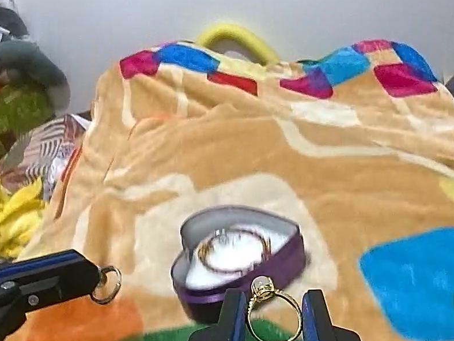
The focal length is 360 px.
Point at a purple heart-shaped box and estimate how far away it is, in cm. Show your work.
Pixel: (284, 265)
Opposite edges: (172, 283), (294, 223)
Size in the image = √((294 − 172)² + (283 − 223)²) = 136 px
Actual size ≈ 10.1 cm
Distance = focal length × actual size ÷ size in the image = 360 × 10.1 ÷ 136 = 26.7 cm
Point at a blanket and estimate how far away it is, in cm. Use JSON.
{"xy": [354, 143], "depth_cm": 39.0}
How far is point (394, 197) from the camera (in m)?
0.306
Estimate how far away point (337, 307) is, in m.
0.233
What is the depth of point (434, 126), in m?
0.551
